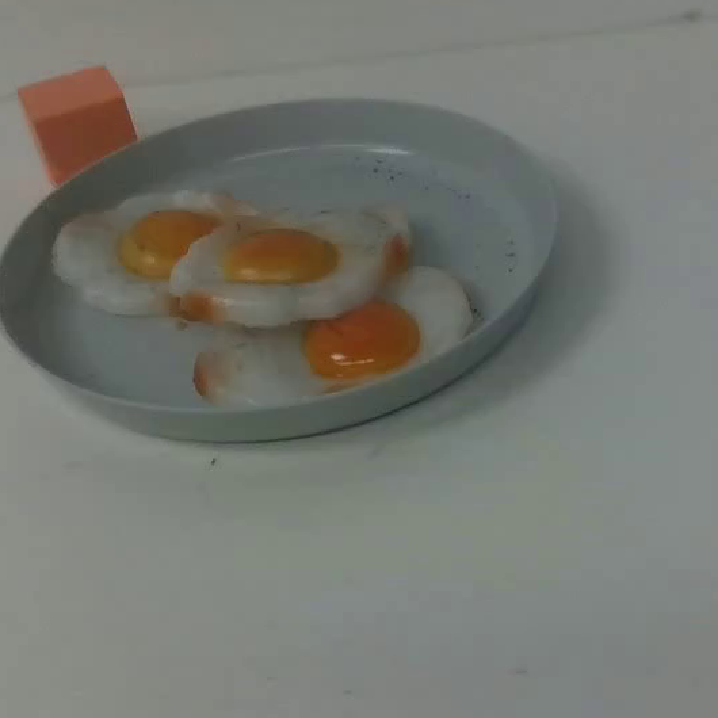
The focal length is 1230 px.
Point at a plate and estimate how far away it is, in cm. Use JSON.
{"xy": [317, 155], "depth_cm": 47.7}
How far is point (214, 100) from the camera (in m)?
0.537
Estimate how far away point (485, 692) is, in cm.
29.3
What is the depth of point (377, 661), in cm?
30.3
